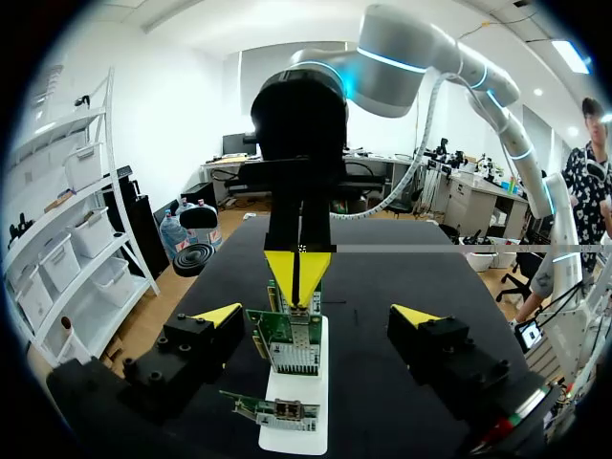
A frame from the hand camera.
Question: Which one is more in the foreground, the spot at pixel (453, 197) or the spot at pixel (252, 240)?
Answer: From the camera's viewpoint, the closer of the spot at pixel (453, 197) and the spot at pixel (252, 240) is the spot at pixel (252, 240).

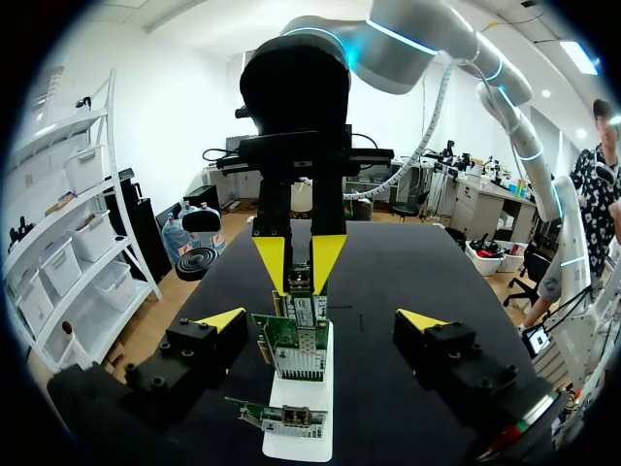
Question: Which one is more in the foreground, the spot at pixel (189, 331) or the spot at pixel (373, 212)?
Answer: From the camera's viewpoint, the closer of the spot at pixel (189, 331) and the spot at pixel (373, 212) is the spot at pixel (189, 331).

